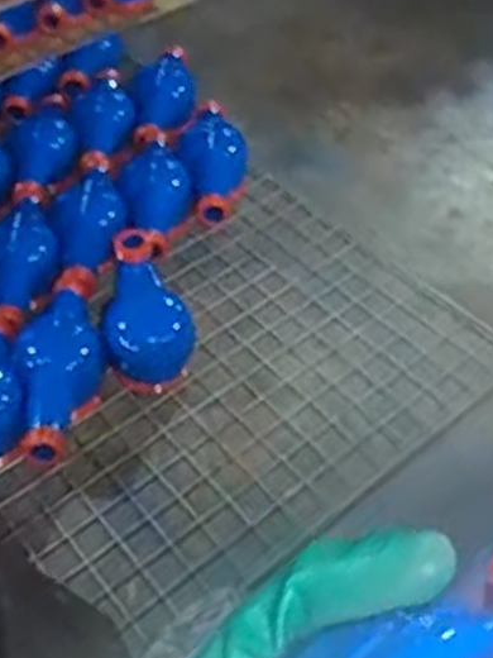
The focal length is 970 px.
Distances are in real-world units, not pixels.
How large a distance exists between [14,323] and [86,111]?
33.9cm

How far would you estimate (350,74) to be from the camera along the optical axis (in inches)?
63.38

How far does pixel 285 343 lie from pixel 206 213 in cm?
18.6

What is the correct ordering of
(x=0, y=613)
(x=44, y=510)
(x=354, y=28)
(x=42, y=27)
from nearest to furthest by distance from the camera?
(x=0, y=613) → (x=44, y=510) → (x=42, y=27) → (x=354, y=28)

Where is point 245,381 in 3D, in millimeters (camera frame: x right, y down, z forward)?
(-1, 54, 1032)

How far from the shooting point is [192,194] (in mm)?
1144

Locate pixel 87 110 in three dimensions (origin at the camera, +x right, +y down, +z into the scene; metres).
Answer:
(-0.204, -0.279, 1.220)

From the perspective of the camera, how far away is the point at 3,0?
47.87 inches

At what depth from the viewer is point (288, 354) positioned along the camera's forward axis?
1.053 metres

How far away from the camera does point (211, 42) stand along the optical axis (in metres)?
1.405

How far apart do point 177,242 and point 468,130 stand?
1.487 ft

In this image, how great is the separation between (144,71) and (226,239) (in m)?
0.298

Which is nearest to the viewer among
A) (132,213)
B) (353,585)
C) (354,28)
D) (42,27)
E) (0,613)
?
(353,585)

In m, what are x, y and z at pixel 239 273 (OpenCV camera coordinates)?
(-0.009, -0.064, 1.125)

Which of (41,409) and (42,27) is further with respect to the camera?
(42,27)

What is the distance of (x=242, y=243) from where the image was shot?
1152 mm

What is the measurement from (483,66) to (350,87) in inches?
10.38

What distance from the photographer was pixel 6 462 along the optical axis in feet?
3.159

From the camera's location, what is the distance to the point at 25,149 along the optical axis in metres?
1.170

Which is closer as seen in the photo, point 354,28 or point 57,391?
point 57,391

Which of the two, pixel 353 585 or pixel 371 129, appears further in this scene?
pixel 371 129

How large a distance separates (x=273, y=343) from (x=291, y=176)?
0.882 feet

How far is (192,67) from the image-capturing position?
1376 millimetres
